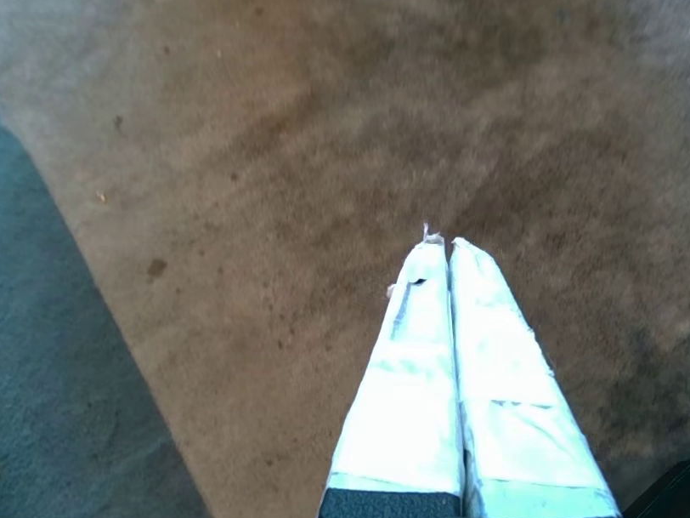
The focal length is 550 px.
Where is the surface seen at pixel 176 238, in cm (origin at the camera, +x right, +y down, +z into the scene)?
(-19.5, -2.2, 66.2)

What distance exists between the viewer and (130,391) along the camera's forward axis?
0.635 m

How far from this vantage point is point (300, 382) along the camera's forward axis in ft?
2.022

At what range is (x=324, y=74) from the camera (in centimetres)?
68.2

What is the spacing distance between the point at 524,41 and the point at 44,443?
72.8 cm

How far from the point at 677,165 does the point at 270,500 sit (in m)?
0.602

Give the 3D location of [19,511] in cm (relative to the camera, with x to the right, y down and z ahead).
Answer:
(-35.7, 27.9, 62.3)

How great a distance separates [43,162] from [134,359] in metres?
0.266

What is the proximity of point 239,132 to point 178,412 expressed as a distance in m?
0.332

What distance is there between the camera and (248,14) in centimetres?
70.7

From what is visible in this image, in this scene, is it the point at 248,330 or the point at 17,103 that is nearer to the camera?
the point at 248,330

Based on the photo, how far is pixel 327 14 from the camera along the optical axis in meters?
0.696

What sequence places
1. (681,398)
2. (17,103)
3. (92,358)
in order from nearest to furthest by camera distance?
(681,398), (92,358), (17,103)

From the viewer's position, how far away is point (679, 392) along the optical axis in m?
0.571

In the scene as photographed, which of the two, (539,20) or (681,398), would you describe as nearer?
(681,398)

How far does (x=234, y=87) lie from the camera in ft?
2.265

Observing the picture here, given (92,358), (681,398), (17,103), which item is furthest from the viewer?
(17,103)

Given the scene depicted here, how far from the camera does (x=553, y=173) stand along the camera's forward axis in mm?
629

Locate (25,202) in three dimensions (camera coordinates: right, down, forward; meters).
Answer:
(-0.378, -0.066, 0.690)

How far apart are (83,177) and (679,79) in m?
0.723

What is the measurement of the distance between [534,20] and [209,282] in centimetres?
50.3

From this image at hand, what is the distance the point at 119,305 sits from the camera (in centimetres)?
65.4
